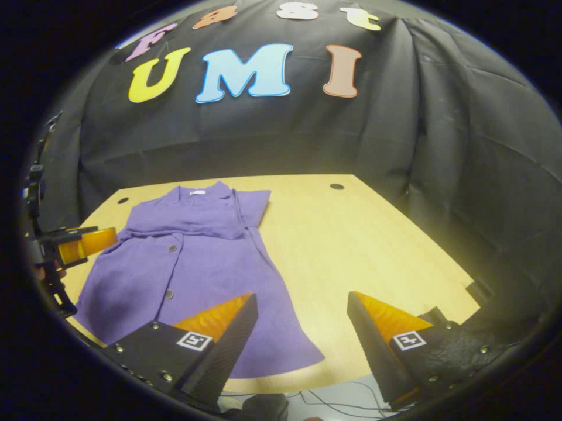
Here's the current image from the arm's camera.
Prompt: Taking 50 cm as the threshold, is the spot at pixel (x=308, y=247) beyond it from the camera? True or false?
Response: false

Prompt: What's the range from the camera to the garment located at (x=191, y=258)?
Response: Maybe 31.0 cm.

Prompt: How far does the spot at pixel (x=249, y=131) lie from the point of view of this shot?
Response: The spot at pixel (x=249, y=131) sits about 64.2 cm away.

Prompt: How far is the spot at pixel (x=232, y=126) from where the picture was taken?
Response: Approximately 62.2 cm.

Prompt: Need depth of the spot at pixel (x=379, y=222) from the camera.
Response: The spot at pixel (x=379, y=222) sits about 43.8 cm away.

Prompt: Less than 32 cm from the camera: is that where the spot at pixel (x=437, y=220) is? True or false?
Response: false

